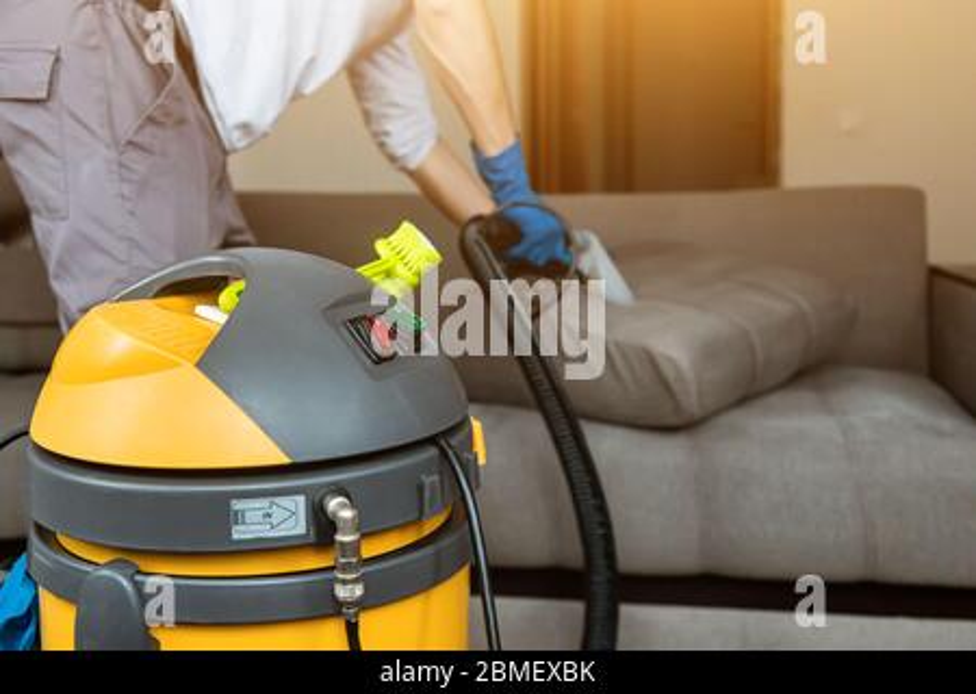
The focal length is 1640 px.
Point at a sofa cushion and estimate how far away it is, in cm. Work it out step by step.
Location: (699, 339)
Edges: (473, 395), (846, 300)
Span in the image = sqrt((846 - 473)**2 + (395 - 300)**2) = 385 px
True span ~ 53.0 cm
Depth = focal length * true span / span in the image = 1640 * 53.0 / 385 = 225.8 cm
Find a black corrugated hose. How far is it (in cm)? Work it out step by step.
Location: (562, 445)
Edges: (484, 220), (614, 645)
Span in the image = sqrt((614 - 484)**2 + (645 - 220)**2) = 444 px
True span ~ 52.5 cm
Depth = focal length * true span / span in the image = 1640 * 52.5 / 444 = 193.9 cm
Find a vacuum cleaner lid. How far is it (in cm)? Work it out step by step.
Location: (244, 371)
Edges: (48, 380), (447, 363)
Span in the image = sqrt((447 - 48)**2 + (380 - 363)**2) = 399 px
True span ~ 35.2 cm
Depth = focal length * true span / span in the image = 1640 * 35.2 / 399 = 144.7 cm
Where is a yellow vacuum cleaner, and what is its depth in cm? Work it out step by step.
Location: (254, 465)
Edges: (33, 486), (480, 443)
Span in the image = sqrt((480 - 33)**2 + (486 - 443)**2) = 449 px
True span ~ 39.4 cm
Depth = focal length * true span / span in the image = 1640 * 39.4 / 449 = 143.9 cm
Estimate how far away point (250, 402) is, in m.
1.407
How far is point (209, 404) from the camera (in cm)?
140.9
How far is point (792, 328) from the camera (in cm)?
234.4
